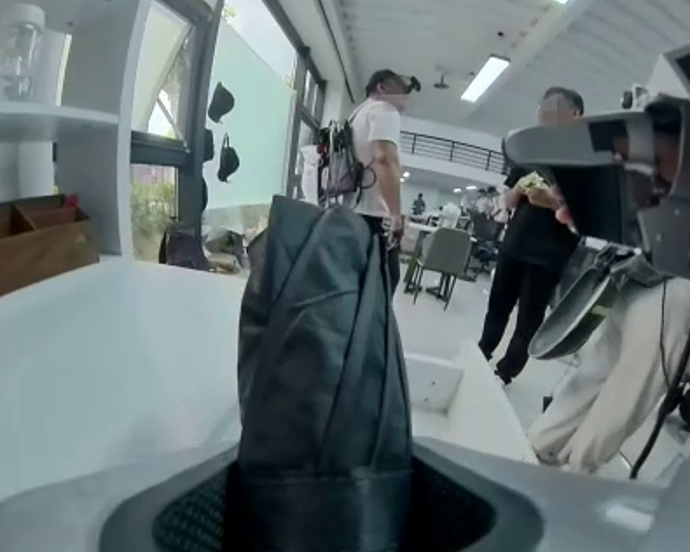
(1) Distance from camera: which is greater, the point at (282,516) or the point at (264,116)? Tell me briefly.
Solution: That's the point at (264,116).
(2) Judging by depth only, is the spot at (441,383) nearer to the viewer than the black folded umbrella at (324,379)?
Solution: No.
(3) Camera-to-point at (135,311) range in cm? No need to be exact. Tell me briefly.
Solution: About 25 centimetres from the camera.
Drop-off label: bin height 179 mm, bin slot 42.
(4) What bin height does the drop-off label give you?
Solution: 179 mm
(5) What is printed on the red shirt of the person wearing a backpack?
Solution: The person wearing a backpack has a white shirt, not a red one.
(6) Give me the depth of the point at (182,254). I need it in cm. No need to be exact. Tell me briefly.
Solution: The point at (182,254) sits about 116 centimetres away.
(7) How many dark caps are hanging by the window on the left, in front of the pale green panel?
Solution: Two
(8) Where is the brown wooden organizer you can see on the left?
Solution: It is on a white shelf next to the window.
